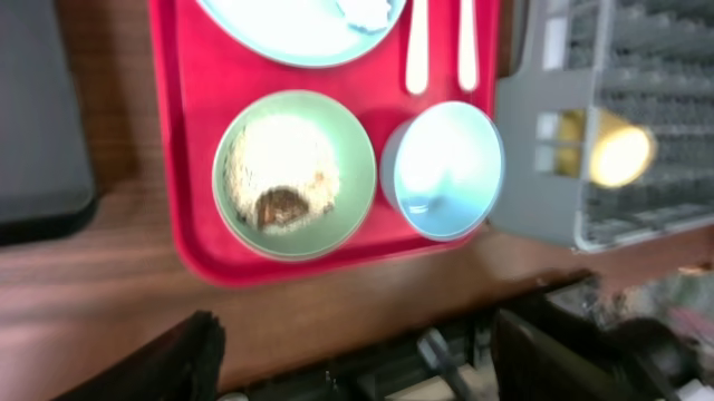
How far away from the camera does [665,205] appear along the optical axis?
0.477m

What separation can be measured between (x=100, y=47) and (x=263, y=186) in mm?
137

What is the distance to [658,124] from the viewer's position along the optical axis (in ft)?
1.540

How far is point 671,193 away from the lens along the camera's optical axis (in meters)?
0.497

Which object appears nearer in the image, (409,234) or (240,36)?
(240,36)

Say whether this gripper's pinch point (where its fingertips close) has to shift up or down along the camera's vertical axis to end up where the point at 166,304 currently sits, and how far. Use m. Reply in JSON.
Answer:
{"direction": "down", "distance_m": 0.046}

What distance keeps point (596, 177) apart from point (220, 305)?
342 mm

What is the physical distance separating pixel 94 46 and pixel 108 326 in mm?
196

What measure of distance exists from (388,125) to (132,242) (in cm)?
22.7

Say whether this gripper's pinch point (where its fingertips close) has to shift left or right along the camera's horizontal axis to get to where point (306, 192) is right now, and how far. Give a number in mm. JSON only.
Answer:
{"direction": "left", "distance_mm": 41}

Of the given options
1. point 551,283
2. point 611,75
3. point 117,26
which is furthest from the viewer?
point 551,283

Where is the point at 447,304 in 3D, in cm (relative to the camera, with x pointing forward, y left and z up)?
(40.4, -10.1, -11.5)

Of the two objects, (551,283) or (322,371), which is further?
(551,283)

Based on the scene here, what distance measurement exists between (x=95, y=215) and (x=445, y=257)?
31.5 centimetres

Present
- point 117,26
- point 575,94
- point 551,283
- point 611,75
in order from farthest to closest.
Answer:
point 551,283
point 611,75
point 575,94
point 117,26

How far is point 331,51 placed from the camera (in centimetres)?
28.9

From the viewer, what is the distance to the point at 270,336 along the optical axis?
319 millimetres

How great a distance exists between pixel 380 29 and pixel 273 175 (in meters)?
0.147

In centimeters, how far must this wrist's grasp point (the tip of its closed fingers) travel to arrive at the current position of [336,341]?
27.4

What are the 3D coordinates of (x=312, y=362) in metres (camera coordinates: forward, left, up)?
(0.342, 0.043, -0.153)

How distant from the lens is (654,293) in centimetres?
212.2

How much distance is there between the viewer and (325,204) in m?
0.305

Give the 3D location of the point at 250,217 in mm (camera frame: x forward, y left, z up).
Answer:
(268, 80, -12)

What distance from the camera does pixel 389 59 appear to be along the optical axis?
0.320 m

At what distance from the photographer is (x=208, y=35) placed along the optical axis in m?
0.256

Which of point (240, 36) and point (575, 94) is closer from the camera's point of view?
point (240, 36)

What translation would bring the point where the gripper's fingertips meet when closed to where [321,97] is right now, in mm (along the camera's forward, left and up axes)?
(154, 24, 105)
